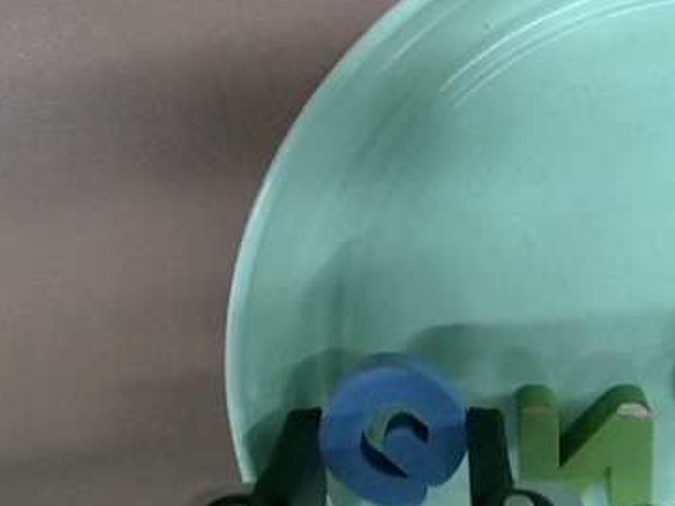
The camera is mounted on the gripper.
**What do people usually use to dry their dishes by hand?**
A tea towel.

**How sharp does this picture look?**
It looks a bit soft and grainy, though the main shapes are still easy to make out.

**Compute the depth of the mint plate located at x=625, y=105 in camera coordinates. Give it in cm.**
Roughly 13.9 cm

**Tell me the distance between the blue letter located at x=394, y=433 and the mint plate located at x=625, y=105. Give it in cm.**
Roughly 8.0 cm

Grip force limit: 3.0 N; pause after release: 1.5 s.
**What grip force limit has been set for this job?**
3.0 N

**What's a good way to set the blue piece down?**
Lower it gently, then open the jaws.

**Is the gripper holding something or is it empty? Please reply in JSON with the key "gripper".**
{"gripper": "holding something"}

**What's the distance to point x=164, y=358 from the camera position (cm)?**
Roughly 18.5 cm

